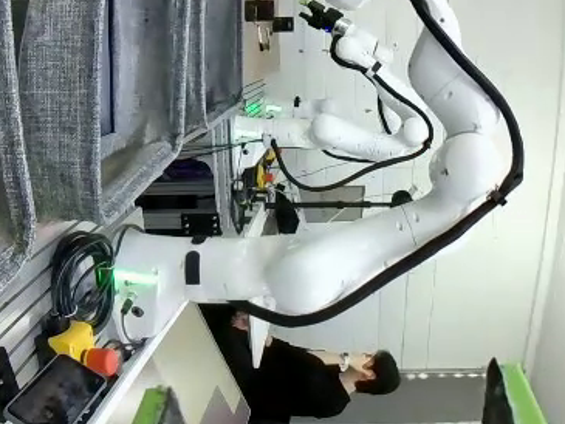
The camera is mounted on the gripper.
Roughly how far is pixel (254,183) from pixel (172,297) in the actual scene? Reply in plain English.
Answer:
The real-world distance between pixel (254,183) and pixel (172,297) is approximately 143.4 cm.
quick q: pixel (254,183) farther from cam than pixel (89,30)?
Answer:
Yes.
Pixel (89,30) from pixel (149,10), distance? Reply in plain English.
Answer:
A straight line from pixel (89,30) to pixel (149,10) would be 28.8 cm long.
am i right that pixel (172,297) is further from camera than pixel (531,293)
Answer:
No.
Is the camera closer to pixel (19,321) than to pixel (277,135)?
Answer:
Yes.
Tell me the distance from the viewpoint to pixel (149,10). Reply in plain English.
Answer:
The distance between the lens and pixel (149,10) is 61.7 cm.
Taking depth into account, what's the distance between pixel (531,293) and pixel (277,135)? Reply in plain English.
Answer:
Between pixel (531,293) and pixel (277,135), the distance is 269.4 cm.
